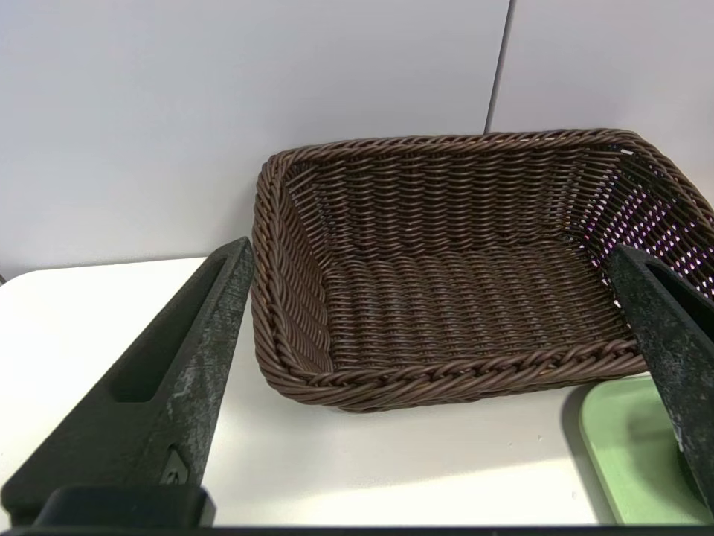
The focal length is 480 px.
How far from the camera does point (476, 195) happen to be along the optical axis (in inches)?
14.84

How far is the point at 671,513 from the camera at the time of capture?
0.890 feet

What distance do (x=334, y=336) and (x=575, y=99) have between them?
250 millimetres

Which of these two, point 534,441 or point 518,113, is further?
point 518,113

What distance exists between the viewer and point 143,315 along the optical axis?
0.389 meters

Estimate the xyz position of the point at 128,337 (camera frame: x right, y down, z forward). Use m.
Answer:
(-0.173, 0.053, 0.376)

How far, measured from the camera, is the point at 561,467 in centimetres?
29.5

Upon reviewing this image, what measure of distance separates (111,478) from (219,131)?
0.312 metres

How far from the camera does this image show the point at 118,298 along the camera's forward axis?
0.402m

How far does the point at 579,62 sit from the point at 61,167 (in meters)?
0.373

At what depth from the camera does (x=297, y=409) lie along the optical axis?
33.0cm

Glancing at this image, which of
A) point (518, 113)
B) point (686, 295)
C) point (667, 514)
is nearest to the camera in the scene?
point (686, 295)

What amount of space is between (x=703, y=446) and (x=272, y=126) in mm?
317

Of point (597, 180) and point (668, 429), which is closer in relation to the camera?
point (668, 429)

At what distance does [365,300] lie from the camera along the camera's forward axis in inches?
14.77

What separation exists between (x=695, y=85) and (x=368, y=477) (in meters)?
0.368

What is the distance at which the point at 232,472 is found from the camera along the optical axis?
0.303 m

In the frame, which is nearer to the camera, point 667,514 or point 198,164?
point 667,514

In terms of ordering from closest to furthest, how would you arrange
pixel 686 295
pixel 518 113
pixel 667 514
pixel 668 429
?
1. pixel 686 295
2. pixel 667 514
3. pixel 668 429
4. pixel 518 113

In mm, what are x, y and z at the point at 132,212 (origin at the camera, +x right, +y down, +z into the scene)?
(-175, -43, 389)

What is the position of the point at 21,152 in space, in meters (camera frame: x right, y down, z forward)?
(-0.229, -0.079, 0.344)

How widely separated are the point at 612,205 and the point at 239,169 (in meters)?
0.295

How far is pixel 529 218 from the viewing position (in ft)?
1.308
